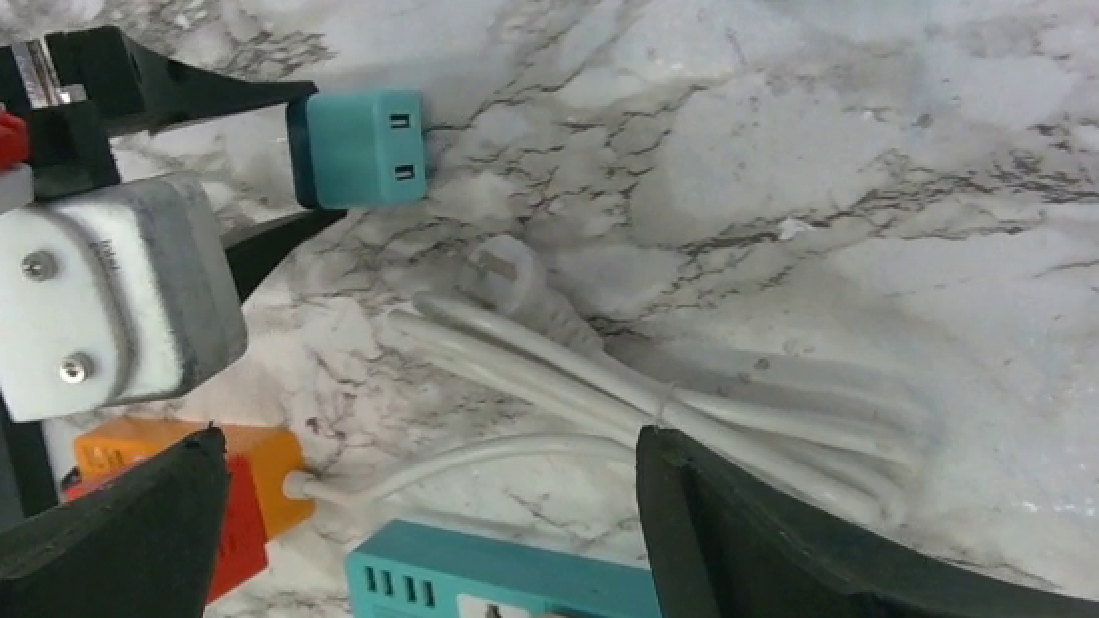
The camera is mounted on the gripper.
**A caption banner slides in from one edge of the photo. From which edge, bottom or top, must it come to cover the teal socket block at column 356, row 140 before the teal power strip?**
top

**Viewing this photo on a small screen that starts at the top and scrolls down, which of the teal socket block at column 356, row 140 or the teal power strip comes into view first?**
the teal socket block

